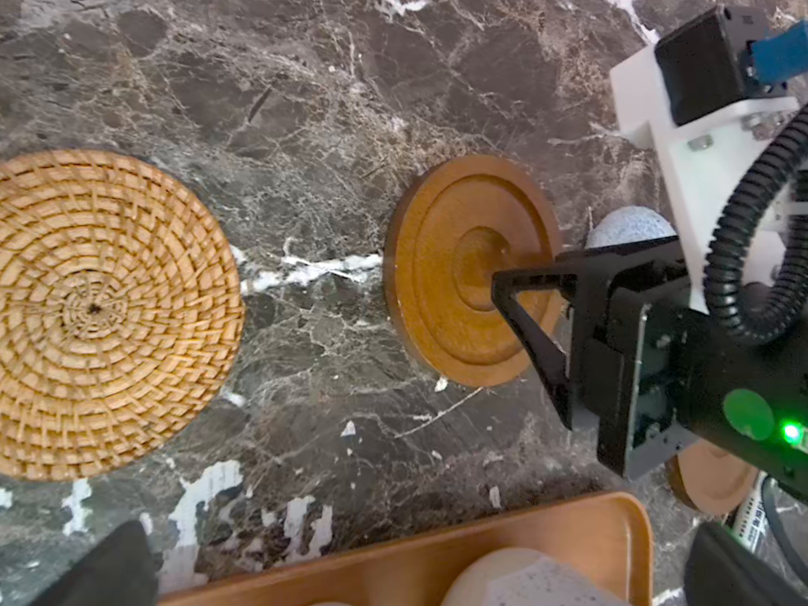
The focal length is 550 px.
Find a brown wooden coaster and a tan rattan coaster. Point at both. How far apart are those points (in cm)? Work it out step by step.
Brown wooden coaster: pixel (474, 223), depth ≈ 27.6 cm
Tan rattan coaster: pixel (62, 300), depth ≈ 18.8 cm
Difference across the image ≈ 15.3 cm
Depth difference = 27.6 − 18.8 = 8.8 cm
Total distance = √(difference across the image² + depth difference²) = √(15.3² + 8.8²) = 17.7 cm
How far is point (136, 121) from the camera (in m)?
0.207
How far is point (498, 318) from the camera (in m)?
0.282
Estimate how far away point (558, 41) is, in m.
0.325
